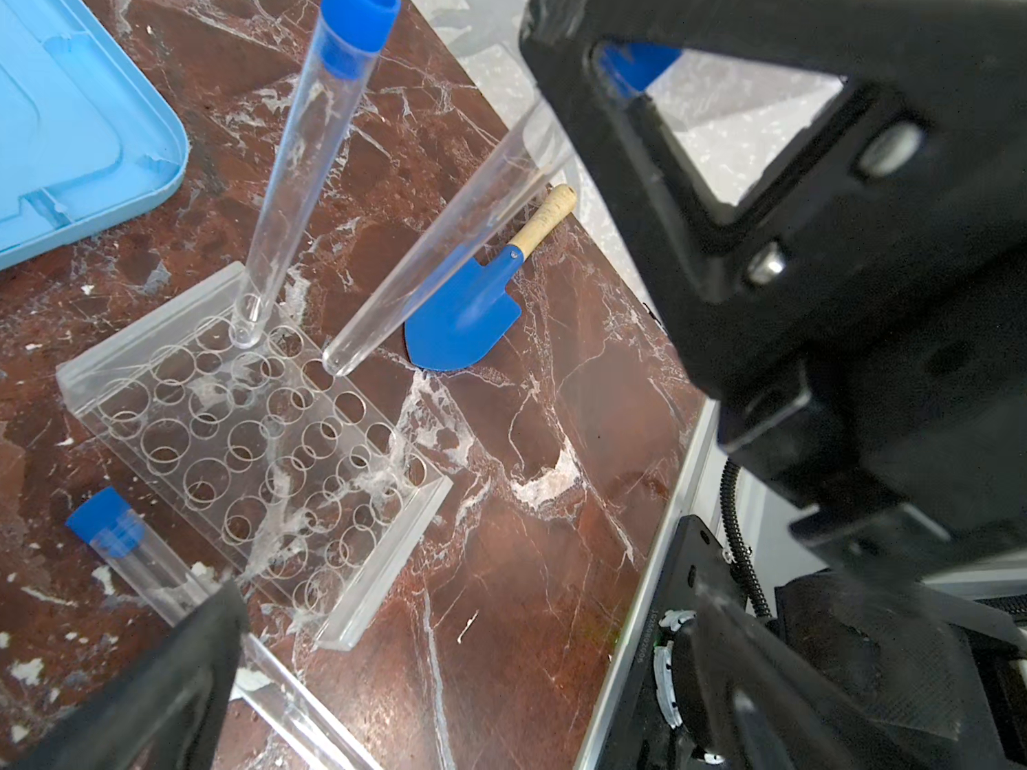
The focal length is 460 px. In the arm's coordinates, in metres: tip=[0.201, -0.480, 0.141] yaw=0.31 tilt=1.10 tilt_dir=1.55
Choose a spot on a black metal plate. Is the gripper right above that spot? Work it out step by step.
Black metal plate: at (638, 702)
Where the gripper would land: (290, 637)
Gap right in the picture: about 0.187 m
Gap up in the picture: about -0.028 m
Picture right, in the arm's axes = (cos(yaw), sin(yaw)) = (cos(0.31), sin(0.31)) = (0.952, 0.305)
Picture up, in the arm's axes = (-sin(yaw), cos(yaw)) = (-0.305, 0.952)
Move = gap right * picture right + gap up * picture up = 0.187 * (0.952, 0.305) + (-0.028) * (-0.305, 0.952) = (0.187, 0.030) m
Goal = tip + move = (0.201, -0.480) + (0.187, 0.030) = (0.388, -0.450) m
Distance to move = sqrt(0.187^2 + 0.030^2) = 0.189 m
Lined up (within 0.02 m)? 0.189 >= 0.02, so no
